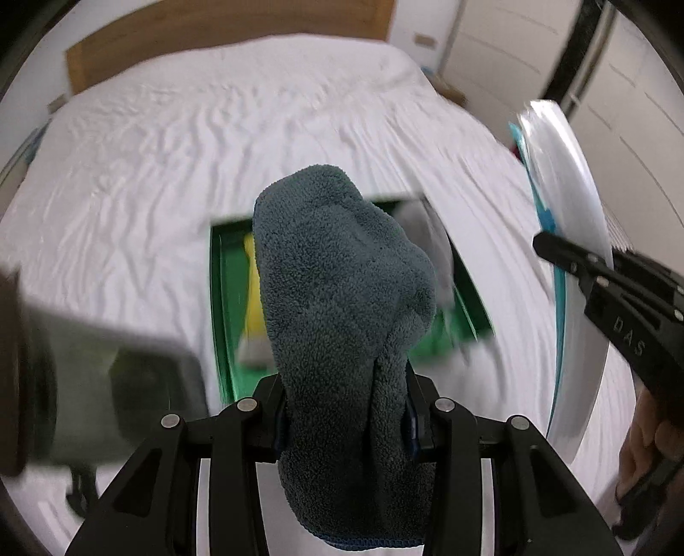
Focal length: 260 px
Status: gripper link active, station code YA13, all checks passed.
Say the depth of the spot at <186, 371>. (Unit: meters) I'd estimate 0.192m.
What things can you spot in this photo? I can see a fluffy grey-blue cloth, black gripper parts, a green tray-like item holding a few things, a bed with a white sheet and wooden headboard, and part of a hand.
which one closer to camera, the spot at <307, 357> or the spot at <484, 225>? Should be the spot at <307, 357>.
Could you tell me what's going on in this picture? A black gripper is holding up a fluffy cloth over a bed with a white sheet, where a green tray-like item lies, while a hand is partly visible on the right.
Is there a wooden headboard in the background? Yes, there is a wooden headboard at the far end of the bed.
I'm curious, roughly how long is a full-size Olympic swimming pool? An Olympic swimming pool is 50 metres long.
How far from the camera would you say the spot at <427, 143> is in meters? Its depth is about 0.429m.
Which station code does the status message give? The station code is YA13.
What's the as-the-crow-flies distance from the spot at <240, 290> to the fluffy grey-blue microfibre towel at pixel <342, 299> in meters? Just about 0.187m.
